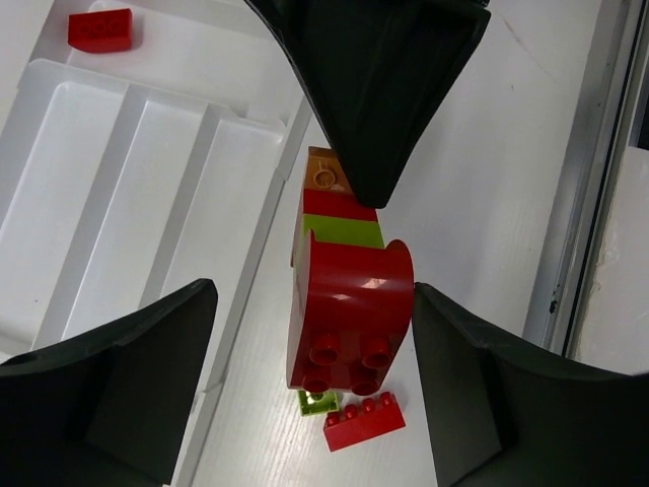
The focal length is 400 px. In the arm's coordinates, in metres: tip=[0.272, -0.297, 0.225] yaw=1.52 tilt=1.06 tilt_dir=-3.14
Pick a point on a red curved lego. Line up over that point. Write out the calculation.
Red curved lego: pixel (355, 291)
Going straight down, the gripper lands at: (308, 291)
Error right in the picture ≈ 0.018 m
Error up in the picture ≈ -0.002 m
Picture right, in the arm's axes = (cos(yaw), sin(yaw)) = (cos(1.52), sin(1.52)) = (0.051, 0.999)
Picture up, in the arm's axes = (-sin(yaw), cos(yaw)) = (-0.999, 0.051)
Move = error right × picture right + error up × picture up = 0.018 × (0.051, 0.999) + (-0.002) × (-0.999, 0.051) = (0.003, 0.018) m
New position = tip + move = (0.272, -0.297) + (0.003, 0.018) = (0.275, -0.279) m
Length of the move = √(0.003² + 0.018²) = 0.018 m
Lined up before the move (within 0.02 m)? 0.018 < 0.02, so yes
